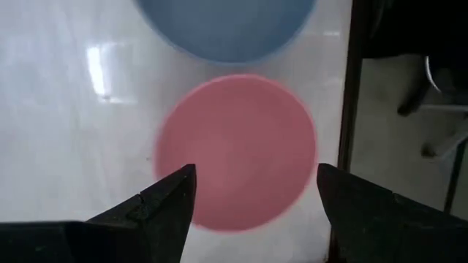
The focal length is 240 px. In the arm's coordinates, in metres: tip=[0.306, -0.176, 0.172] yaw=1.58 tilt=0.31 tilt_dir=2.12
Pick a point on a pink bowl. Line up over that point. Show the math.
Pink bowl: at (235, 149)
Spot straight below the gripper: (208, 125)
Error right in the image ≈ 0.031 m
Error up in the image ≈ -0.030 m
Image right, in the arm's axes = (cos(yaw), sin(yaw)) = (cos(1.58), sin(1.58)) = (-0.009, 1.000)
Image up, in the arm's axes = (-sin(yaw), cos(yaw)) = (-1.000, -0.009)
Move = error right × image right + error up × image up = 0.031 × (-0.009, 1.000) + (-0.030) × (-1.000, -0.009) = (0.030, 0.031) m
Goal = tip + move = (0.306, -0.176) + (0.030, 0.031) = (0.336, -0.145) m
Length of the move = √(0.030² + 0.031²) = 0.043 m
Lined up before moving (within 0.02 m)? 0.043 ≥ 0.02, so no
